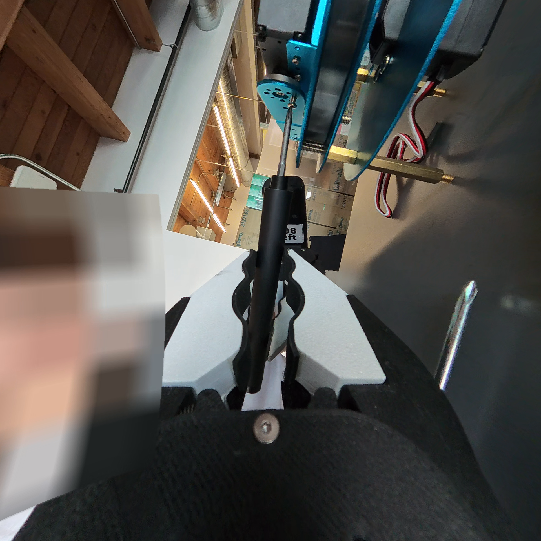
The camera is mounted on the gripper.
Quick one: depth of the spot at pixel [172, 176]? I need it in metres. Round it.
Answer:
~2.49 metres
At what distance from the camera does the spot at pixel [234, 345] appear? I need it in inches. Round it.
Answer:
~3 inches
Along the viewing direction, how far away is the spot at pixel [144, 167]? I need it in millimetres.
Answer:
~2510 millimetres
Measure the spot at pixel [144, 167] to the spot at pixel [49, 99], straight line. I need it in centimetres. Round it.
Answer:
~84 centimetres
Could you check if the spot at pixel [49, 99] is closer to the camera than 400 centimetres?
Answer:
yes
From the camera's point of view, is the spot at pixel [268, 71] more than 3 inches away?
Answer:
yes
